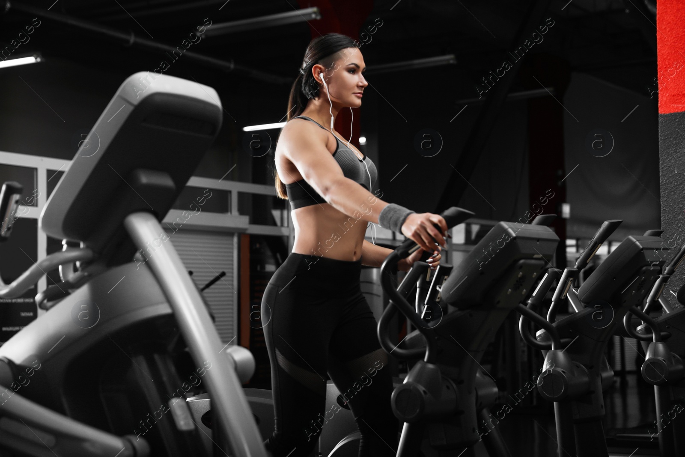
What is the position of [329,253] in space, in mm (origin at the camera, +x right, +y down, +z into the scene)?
(-34, 62, 1776)

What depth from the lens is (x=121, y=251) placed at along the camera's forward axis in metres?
1.23

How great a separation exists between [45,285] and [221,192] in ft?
15.4

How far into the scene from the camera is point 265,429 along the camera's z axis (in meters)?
2.46

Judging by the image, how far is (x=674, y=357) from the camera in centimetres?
281

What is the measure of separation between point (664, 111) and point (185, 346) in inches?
121

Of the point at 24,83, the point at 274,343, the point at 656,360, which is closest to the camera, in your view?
the point at 274,343

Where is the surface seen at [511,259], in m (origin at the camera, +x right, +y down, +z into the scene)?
(0.40, 0.07, 1.67)

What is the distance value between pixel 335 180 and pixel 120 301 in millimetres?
621

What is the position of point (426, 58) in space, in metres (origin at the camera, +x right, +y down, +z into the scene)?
(1.10, -2.23, 9.35)

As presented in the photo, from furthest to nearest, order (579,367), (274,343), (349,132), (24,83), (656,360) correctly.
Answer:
(24,83)
(349,132)
(656,360)
(579,367)
(274,343)

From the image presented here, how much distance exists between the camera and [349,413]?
244 centimetres

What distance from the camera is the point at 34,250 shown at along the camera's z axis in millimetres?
6051

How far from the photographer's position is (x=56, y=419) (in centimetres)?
113

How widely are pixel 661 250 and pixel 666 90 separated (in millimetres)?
1318

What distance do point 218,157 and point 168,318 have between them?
9210mm

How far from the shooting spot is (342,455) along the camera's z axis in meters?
2.14

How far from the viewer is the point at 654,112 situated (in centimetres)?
1184

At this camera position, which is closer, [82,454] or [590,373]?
[82,454]

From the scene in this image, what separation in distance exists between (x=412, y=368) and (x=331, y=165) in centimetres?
54

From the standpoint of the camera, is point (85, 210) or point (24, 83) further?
point (24, 83)

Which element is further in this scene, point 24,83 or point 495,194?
point 495,194

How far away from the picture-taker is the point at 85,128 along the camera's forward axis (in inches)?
347
